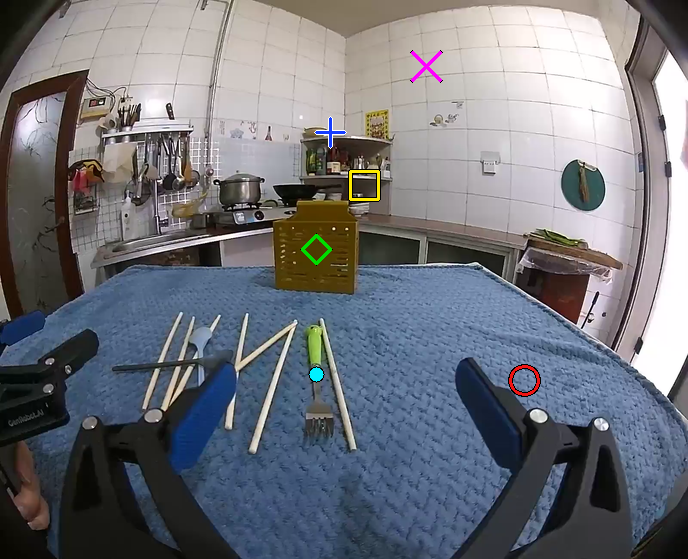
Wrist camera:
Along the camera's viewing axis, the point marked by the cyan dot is 263 mm out.
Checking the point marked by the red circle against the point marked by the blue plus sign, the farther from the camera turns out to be the point marked by the blue plus sign.
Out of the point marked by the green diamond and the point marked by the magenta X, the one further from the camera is the point marked by the magenta X.
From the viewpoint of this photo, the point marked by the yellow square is 2282 mm away.
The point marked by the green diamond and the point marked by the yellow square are 2006 mm apart.
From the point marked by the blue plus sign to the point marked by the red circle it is 2459 mm.
